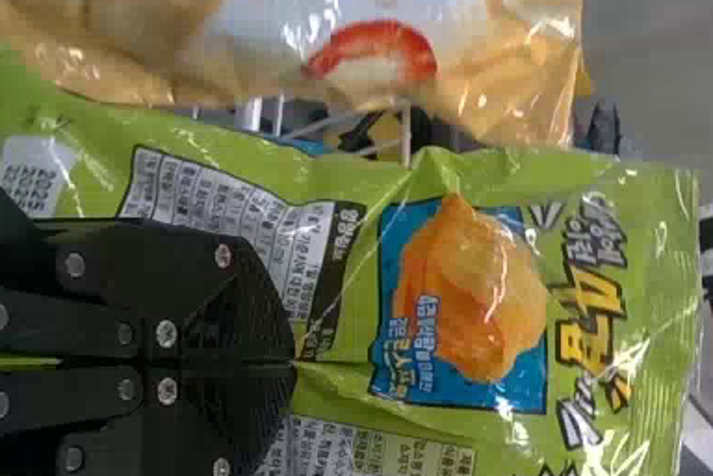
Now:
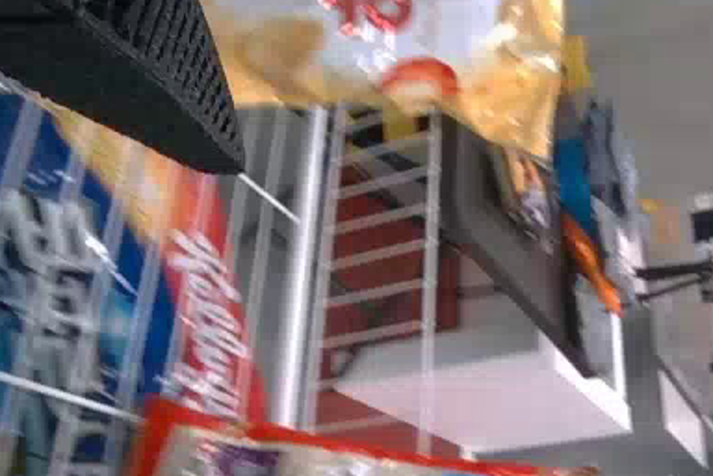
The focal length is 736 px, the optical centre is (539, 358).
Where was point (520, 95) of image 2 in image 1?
[525, 74]
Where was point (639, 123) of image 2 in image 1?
[644, 130]
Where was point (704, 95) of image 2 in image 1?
out of view
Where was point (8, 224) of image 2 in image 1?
out of view
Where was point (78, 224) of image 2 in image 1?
out of view
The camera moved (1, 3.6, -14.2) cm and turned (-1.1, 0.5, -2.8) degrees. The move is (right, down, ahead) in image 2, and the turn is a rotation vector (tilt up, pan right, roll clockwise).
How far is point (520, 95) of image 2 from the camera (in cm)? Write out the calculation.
Same point in image 1: (525, 74)
Lens distortion: small
With the camera's turn undone = (525, 74) rotated by (1.1, -0.5, 2.8) degrees = (533, 57)
Parallax in y = 57 - 95 = -38 px
Pixels from centre = 57 - 358 = -301 px
Depth = (focal length * move down - pixels from centre * move ahead) / parallax = (736 * 3.6 - (-301) * (-14.2)) / (-38) = (2649.6 - 4274.2) / (-38) = -1624.6 / (-38) = 42.8 cm
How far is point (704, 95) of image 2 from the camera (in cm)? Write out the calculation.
Same point in image 1: out of view, so can't triangulate
Estimated depth ≈ 205.8 cm
